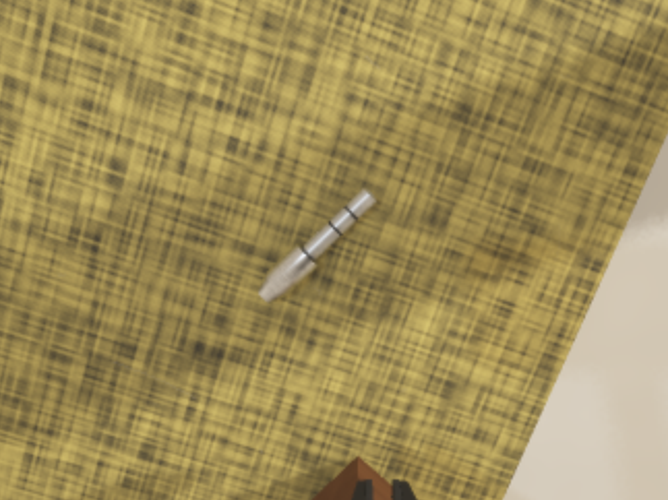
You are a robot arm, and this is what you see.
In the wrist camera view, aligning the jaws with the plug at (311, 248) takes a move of 0.9 inches left and 2.5 inches up.
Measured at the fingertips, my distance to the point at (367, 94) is 4.9 inches.
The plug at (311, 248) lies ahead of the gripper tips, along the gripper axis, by 1.6 inches.
